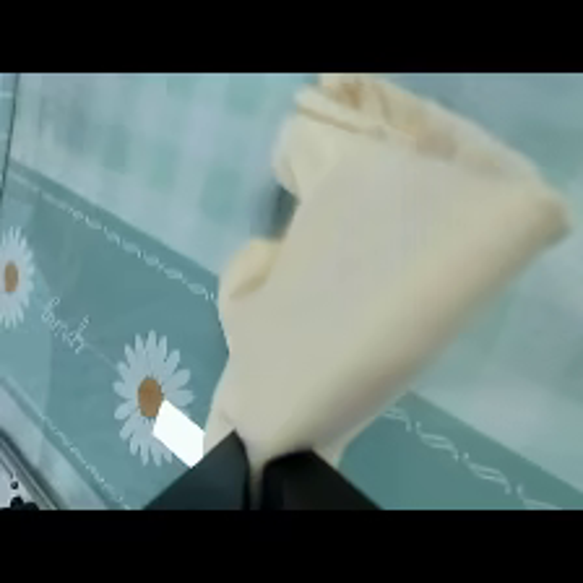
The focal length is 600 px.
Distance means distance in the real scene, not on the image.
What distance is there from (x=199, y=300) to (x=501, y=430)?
26.6cm

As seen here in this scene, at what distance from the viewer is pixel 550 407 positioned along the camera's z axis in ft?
1.031

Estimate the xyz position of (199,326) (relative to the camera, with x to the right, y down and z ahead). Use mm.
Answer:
(-46, 2, 508)

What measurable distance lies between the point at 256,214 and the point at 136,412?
23.6 cm

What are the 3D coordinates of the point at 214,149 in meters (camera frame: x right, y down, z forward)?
(-0.031, -0.142, 0.485)

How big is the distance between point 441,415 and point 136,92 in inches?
15.97

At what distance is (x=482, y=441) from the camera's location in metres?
0.340

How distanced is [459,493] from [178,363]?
0.266 meters

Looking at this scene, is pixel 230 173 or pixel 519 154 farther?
pixel 230 173

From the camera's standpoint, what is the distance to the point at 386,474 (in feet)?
1.260

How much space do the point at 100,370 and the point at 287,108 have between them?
333 millimetres

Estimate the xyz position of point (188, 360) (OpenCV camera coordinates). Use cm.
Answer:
(-5.6, 3.1, 51.8)

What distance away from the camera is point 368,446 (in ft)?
1.288

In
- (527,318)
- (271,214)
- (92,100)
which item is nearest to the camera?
(527,318)

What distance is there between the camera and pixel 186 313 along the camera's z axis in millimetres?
520

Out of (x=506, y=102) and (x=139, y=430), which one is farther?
(x=139, y=430)

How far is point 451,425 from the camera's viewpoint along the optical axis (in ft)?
1.156

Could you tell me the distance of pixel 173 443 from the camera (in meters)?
0.535

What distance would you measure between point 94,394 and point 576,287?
471 millimetres

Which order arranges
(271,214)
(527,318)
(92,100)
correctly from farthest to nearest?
(92,100) → (271,214) → (527,318)

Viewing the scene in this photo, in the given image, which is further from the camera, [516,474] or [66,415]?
[66,415]

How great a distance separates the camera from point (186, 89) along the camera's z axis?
510 mm

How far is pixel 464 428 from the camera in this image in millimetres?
347
